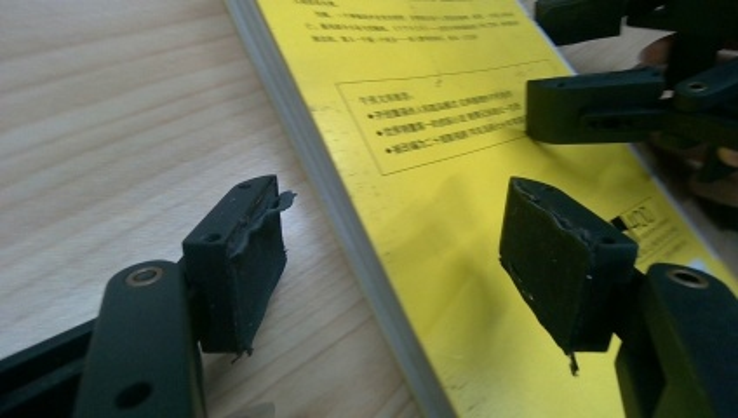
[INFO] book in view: True
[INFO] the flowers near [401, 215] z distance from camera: Can't see any flowers
